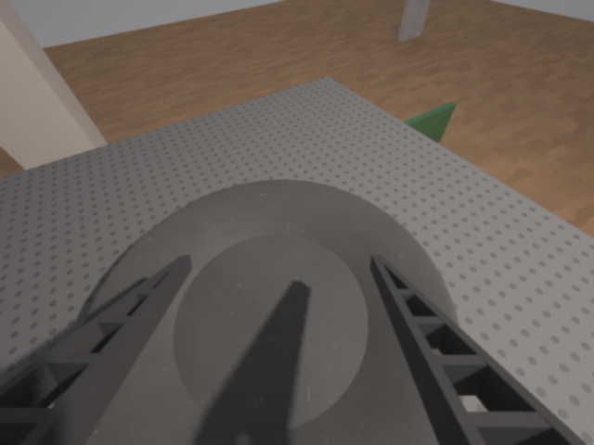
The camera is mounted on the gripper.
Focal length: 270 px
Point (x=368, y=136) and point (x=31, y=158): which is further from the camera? Point (x=31, y=158)
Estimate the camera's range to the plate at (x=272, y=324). 5.9in
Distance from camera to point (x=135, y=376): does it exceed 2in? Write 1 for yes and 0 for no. 1
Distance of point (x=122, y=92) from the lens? 89.4in
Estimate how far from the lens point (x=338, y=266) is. 6.7in
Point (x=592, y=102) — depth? 73.0in
